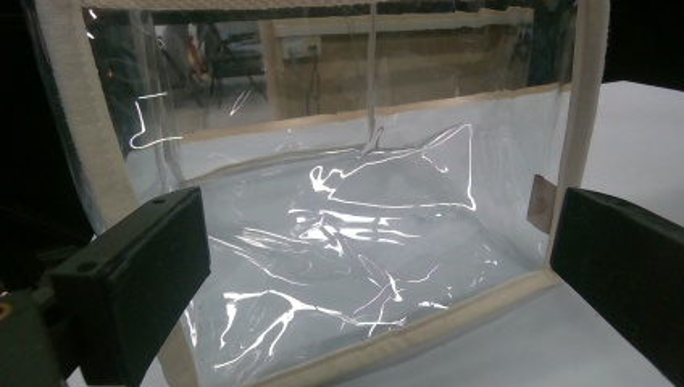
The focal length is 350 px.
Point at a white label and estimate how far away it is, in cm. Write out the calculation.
Position in the image: (539, 203)
Endpoints: (538, 228), (545, 179)
Apparent size = √((545 − 538)² + (228 − 179)²) = 49 px
Real size ≈ 3.0 cm
Depth = focal length × real size ÷ apparent size = 350 × 3.0 ÷ 49 = 21.4 cm
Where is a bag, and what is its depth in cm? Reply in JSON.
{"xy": [347, 234], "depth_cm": 25.5}
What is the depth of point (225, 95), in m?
0.42
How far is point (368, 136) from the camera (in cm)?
42.7
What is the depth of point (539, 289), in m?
0.19
